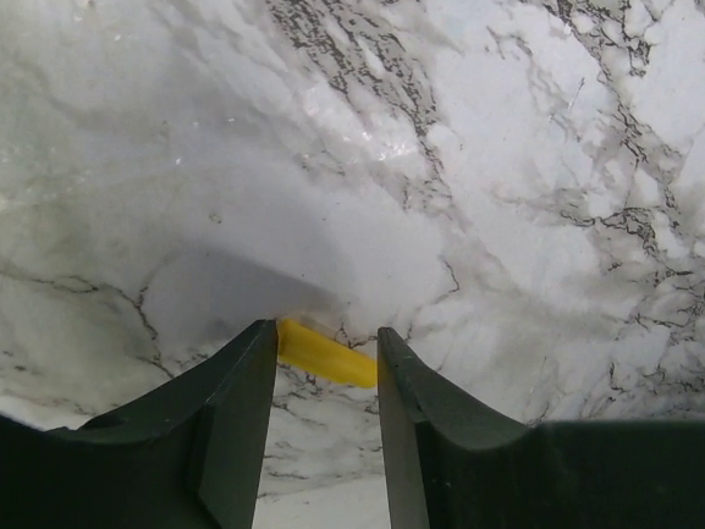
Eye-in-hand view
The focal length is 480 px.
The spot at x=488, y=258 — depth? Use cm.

About 18.2 centimetres.

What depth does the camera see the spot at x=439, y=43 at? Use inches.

Roughly 5.6 inches from the viewpoint.

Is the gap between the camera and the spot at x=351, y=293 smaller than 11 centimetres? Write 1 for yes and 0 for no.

0

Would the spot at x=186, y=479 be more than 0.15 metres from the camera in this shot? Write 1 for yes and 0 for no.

0

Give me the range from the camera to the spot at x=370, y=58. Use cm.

Approximately 13.6 centimetres.

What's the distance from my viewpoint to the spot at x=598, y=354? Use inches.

It's about 9.2 inches away.

